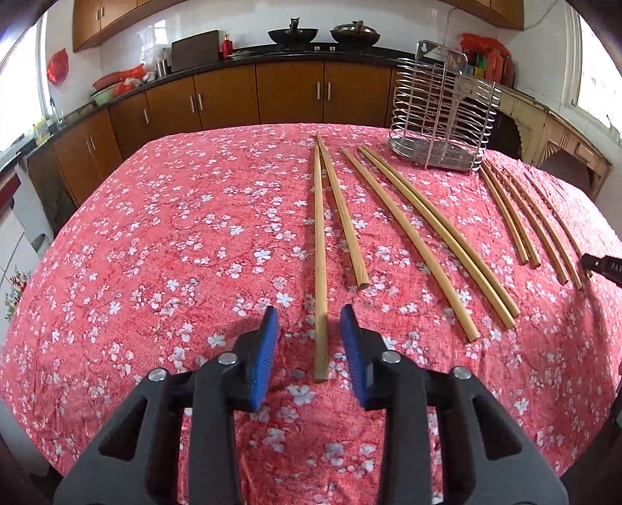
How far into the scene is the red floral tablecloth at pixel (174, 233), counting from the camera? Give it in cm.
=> 17.4 centimeters.
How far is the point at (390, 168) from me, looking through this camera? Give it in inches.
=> 9.5 inches.
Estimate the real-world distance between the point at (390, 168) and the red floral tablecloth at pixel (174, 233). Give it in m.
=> 0.222 meters.
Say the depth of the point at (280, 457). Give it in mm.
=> 77 millimeters.
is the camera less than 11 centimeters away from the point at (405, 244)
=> Nope.
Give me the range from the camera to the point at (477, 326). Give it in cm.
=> 11.9 centimeters.
